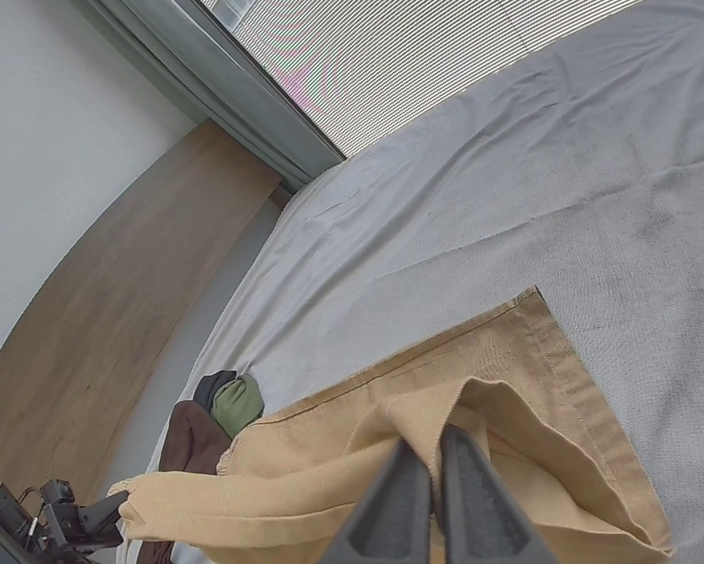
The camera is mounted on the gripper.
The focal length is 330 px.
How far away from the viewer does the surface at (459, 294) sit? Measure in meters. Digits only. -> 0.355
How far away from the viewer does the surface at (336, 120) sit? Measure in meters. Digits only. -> 1.188
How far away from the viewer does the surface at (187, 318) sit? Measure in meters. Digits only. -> 1.036
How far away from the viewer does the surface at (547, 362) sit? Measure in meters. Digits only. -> 0.229
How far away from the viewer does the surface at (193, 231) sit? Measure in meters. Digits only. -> 1.109
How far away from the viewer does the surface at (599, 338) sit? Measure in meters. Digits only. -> 0.208
